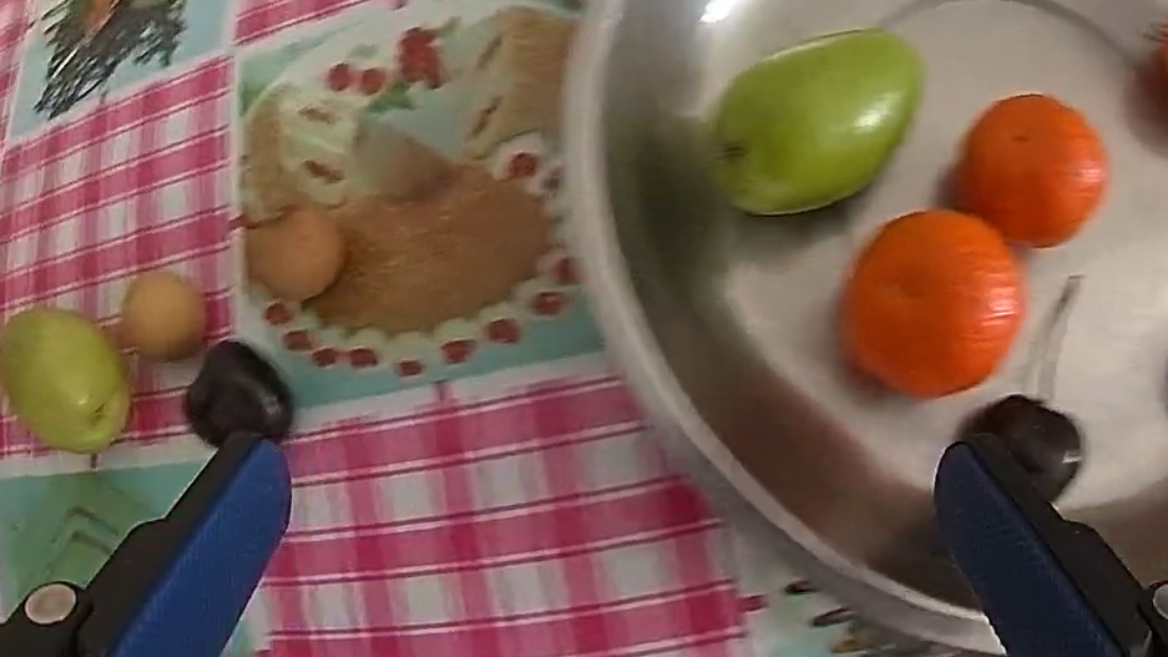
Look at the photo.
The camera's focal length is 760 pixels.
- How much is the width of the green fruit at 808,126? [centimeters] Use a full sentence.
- The real-world width of the green fruit at 808,126 is close to 3.5 cm.
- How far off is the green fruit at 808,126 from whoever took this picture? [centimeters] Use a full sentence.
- Along the camera's viewing axis, the green fruit at 808,126 is 15.8 cm out.
